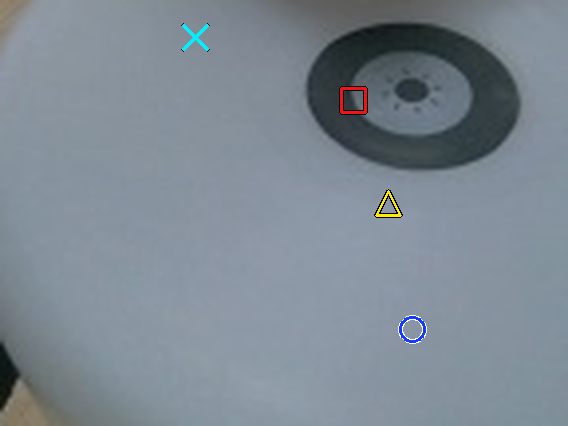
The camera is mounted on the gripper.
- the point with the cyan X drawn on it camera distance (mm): 72
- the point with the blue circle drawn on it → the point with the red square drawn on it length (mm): 20
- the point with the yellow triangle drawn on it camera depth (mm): 62
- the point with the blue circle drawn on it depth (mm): 56
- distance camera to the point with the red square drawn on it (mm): 68
